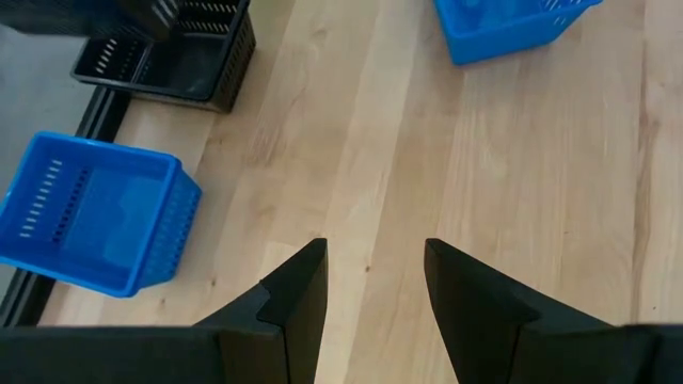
[request] How far apart are pixel <170, 280> and pixel <620, 202> in real space, point to point?
[reply] 14.8in.
[request] From this vantage point, how far off is pixel <620, 202>?
[reply] 10.3in.
[request] pixel <568, 141> or pixel <208, 27> nearer to camera
[reply] Pixel <568, 141>.
[request] Give the depth of pixel <170, 280> relative to the camera.
[reply] 12.2in.
[request] Tell me the distance from the viewpoint to pixel <140, 168>.
[reply] 12.3in.
